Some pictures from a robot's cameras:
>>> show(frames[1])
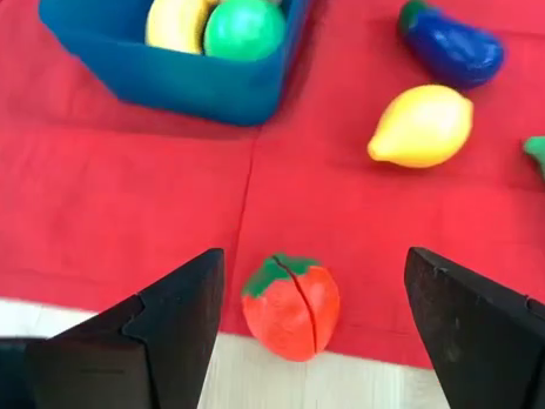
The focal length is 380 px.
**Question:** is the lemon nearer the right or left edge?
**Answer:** right

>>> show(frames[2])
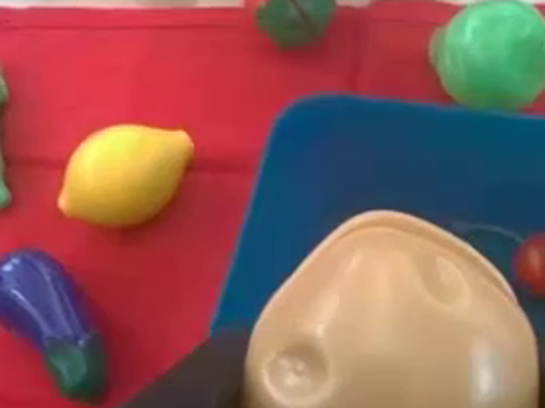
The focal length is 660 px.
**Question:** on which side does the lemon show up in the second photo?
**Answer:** left

